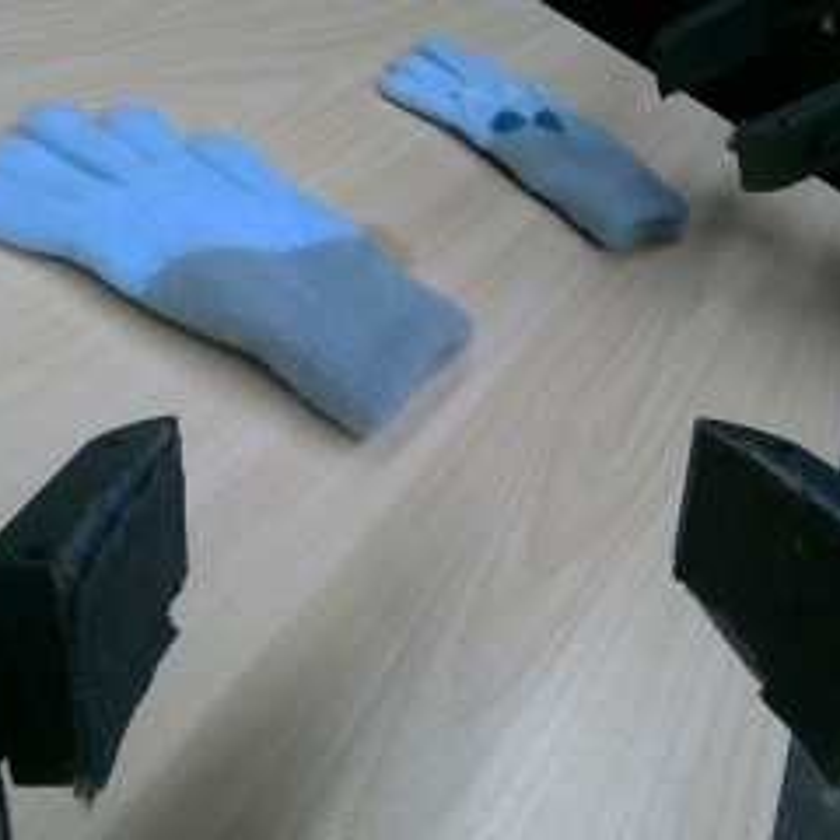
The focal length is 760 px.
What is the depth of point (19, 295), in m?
0.179
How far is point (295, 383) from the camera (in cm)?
17.8
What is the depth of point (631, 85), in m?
0.404
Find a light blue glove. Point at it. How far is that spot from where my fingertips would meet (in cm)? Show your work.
Where the fingertips would meet: pixel (432, 470), depth: about 11.4 cm
Light blue glove: pixel (124, 197), depth: about 19.8 cm
Forward = object depth - fingertip depth = 19.8 - 11.4 = 8.4 cm
Right of the fingertips: about -7.3 cm
Down from the fingertips: about -6.6 cm
Total distance = sqrt(forward^2 + right^2 + down^2) = sqrt(8.4^2 + (-7.3)^2 + (-6.6)^2) = 12.9 cm
